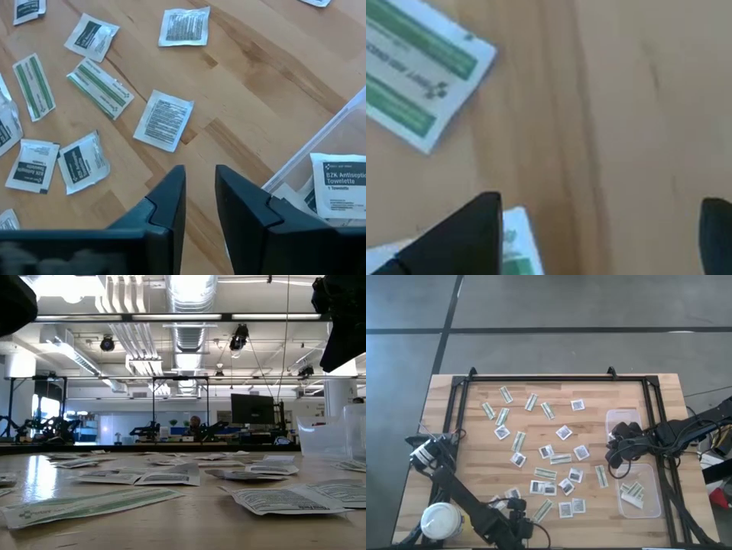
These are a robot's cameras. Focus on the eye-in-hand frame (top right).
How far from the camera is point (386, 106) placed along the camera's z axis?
0.146 m

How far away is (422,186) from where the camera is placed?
14.4 cm

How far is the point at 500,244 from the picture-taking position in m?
0.099

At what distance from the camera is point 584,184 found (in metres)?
0.142

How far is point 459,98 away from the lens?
145 millimetres

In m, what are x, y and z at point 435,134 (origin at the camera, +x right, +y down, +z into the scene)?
(-0.031, -0.001, 0.145)

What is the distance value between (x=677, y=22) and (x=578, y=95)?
0.111 ft

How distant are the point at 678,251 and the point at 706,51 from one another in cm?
5.5

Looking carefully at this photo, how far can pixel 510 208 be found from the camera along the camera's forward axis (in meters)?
0.143

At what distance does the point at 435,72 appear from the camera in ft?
0.479

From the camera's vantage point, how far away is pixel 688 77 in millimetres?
143

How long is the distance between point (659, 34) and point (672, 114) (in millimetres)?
22

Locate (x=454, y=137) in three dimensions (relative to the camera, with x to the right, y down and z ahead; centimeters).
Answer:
(-2.6, 0.0, 14.5)

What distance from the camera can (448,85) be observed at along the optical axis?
0.146m

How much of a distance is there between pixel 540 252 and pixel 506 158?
1.06 inches

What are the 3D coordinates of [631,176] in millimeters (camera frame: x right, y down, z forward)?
(22, 10, 142)
